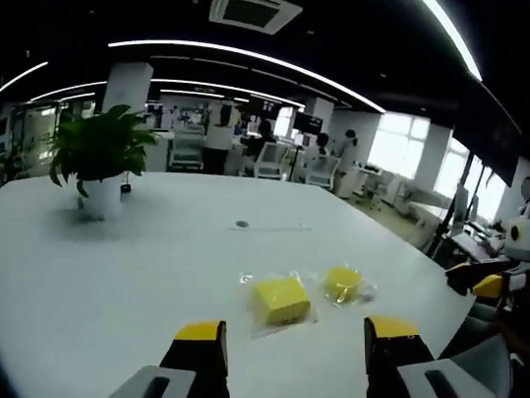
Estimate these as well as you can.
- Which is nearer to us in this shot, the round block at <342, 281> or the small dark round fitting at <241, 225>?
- the round block
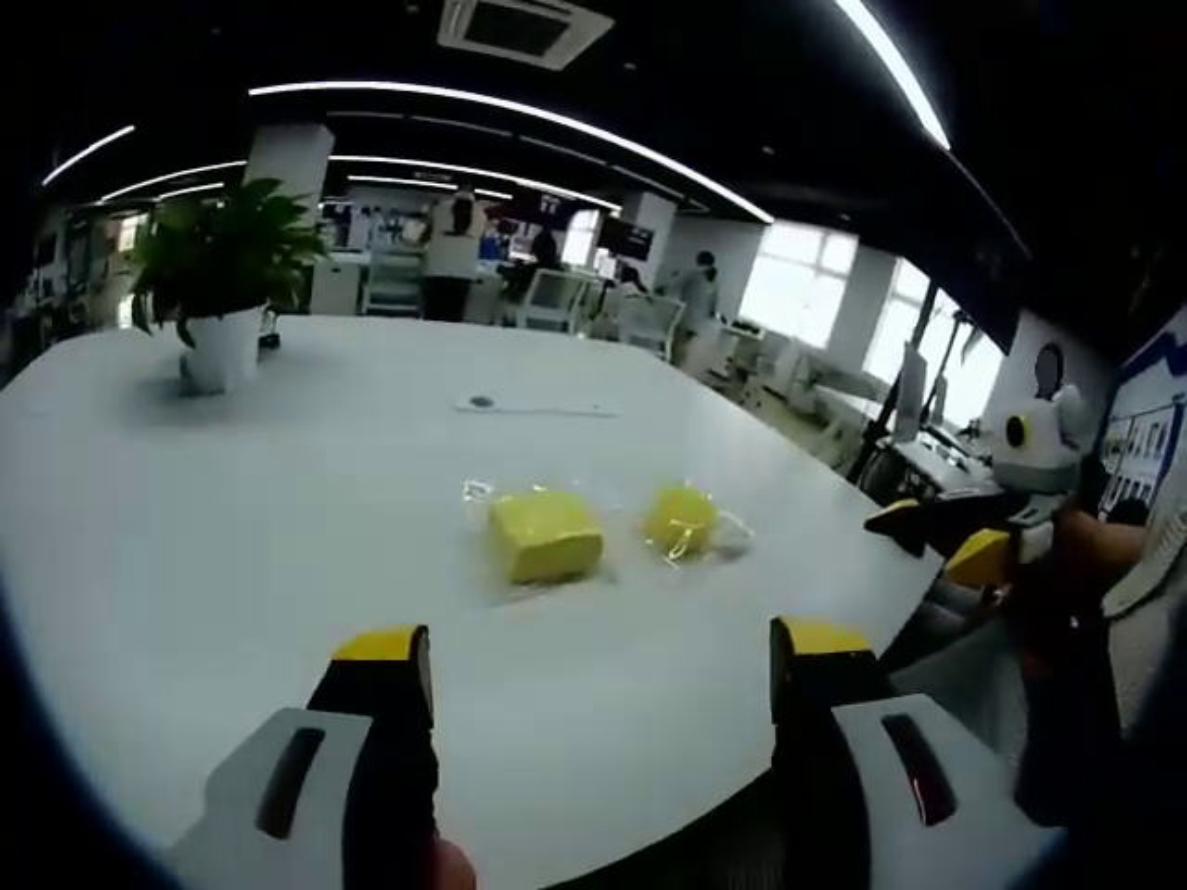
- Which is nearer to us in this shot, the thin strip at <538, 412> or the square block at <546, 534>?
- the square block
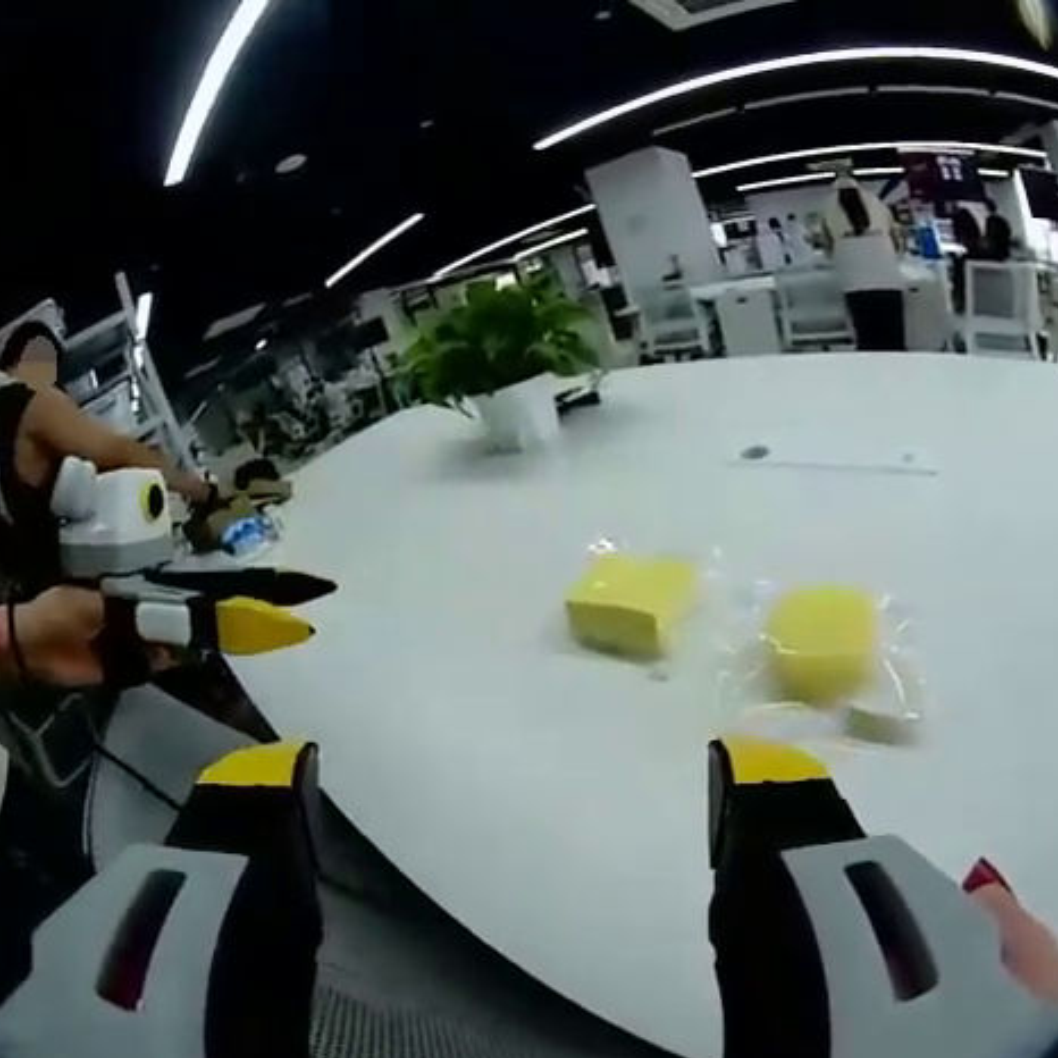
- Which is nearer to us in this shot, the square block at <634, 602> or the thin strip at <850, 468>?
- the square block
